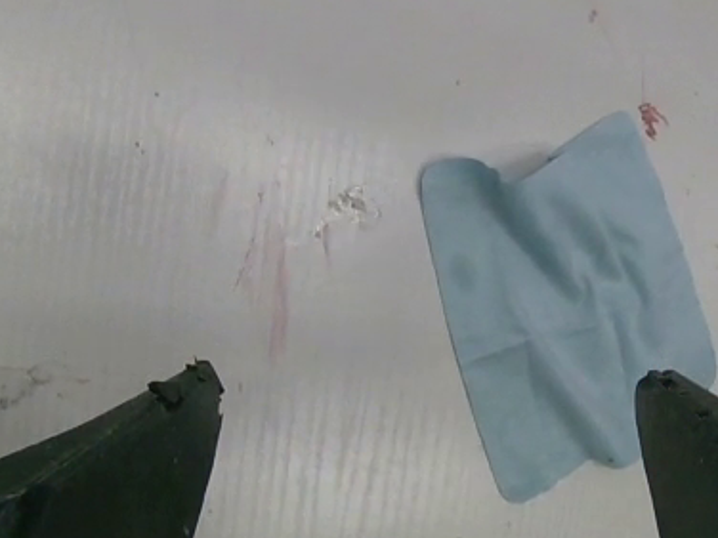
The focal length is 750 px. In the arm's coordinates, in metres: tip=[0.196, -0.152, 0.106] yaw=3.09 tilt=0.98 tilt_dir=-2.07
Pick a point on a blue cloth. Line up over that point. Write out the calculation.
Blue cloth: at (570, 302)
Going straight down, the gripper lands at: (272, 347)
Error right in the picture ≈ 0.120 m
Error up in the picture ≈ 0.012 m
Picture right, in the arm's axes = (cos(yaw), sin(yaw)) = (cos(3.09), sin(3.09)) = (-0.999, 0.052)
Picture up, in the arm's axes = (-sin(yaw), cos(yaw)) = (-0.052, -0.999)
Move = error right · picture right + error up · picture up = 0.120 · (-0.999, 0.052) + 0.012 · (-0.052, -0.999) = (-0.121, -0.006) m
New position = tip + move = (0.196, -0.152) + (-0.121, -0.006) = (0.075, -0.158) m
Length of the move = √((-0.121)² + (-0.006)²) = 0.121 m
Lined up to begin with (within 0.02 m)? 0.121 ≥ 0.02, so no
